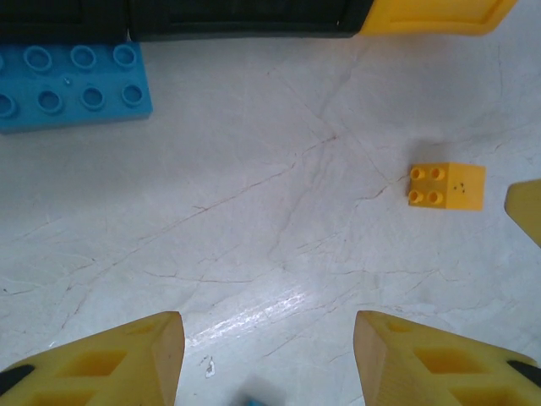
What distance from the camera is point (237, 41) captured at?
0.610 feet

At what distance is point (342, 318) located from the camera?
0.228 m

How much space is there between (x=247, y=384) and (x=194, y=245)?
0.305ft

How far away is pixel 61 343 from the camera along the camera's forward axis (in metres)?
0.158

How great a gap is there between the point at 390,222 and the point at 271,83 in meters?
0.129

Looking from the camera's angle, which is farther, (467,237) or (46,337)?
(467,237)

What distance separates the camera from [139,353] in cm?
6.6

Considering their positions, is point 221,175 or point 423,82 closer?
point 221,175

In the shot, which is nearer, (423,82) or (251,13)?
(251,13)

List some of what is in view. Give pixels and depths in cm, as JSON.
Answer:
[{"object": "large blue brick", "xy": [72, 85], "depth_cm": 13.7}]

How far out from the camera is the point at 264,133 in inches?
7.71

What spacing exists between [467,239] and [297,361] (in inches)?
7.05

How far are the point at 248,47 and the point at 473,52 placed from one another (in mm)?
199

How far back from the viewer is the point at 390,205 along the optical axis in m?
0.240

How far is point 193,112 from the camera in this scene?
17.8 cm

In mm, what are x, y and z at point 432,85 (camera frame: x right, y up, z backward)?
(127, 90, -251)

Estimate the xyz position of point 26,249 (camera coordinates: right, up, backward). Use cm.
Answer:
(-10.9, -2.1, -15.0)

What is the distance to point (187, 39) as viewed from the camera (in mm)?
149
